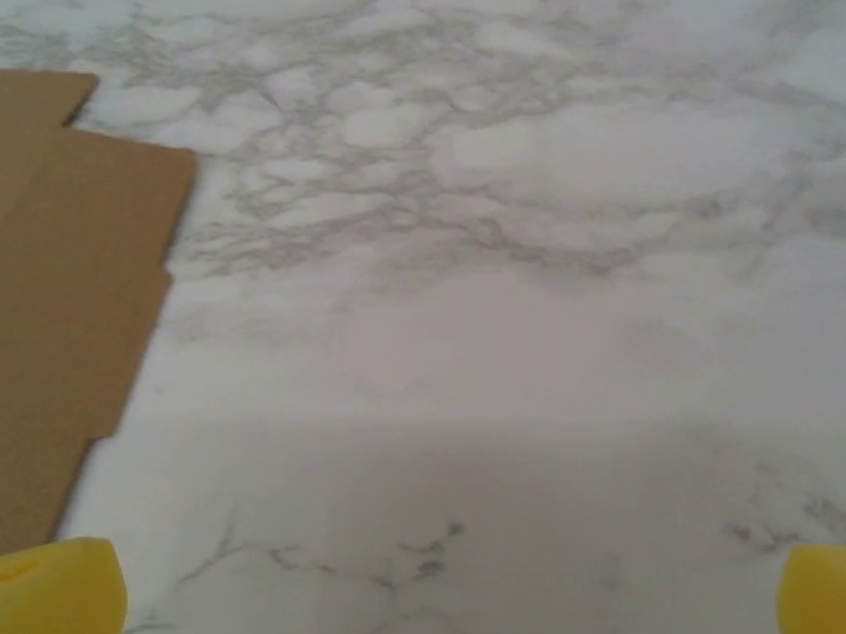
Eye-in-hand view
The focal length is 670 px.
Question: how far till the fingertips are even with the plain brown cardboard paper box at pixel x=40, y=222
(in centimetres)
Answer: around 14.2 cm

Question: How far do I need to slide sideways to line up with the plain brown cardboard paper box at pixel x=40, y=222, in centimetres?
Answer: left 13.6 cm

